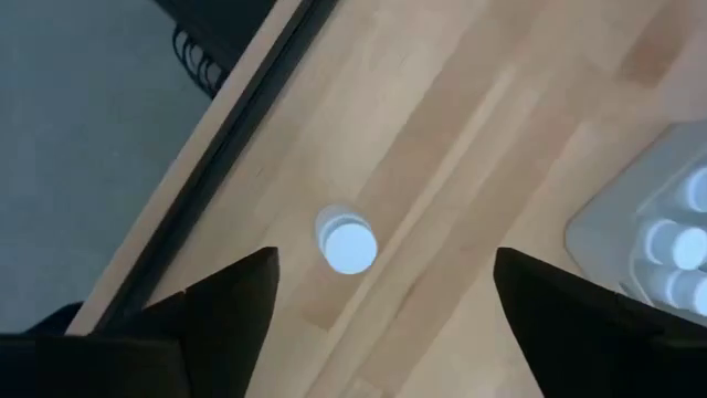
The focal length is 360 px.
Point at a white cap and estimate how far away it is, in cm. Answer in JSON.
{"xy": [345, 233], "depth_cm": 23.8}
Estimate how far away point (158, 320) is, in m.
0.06
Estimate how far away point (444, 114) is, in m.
0.31
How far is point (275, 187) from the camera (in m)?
0.30
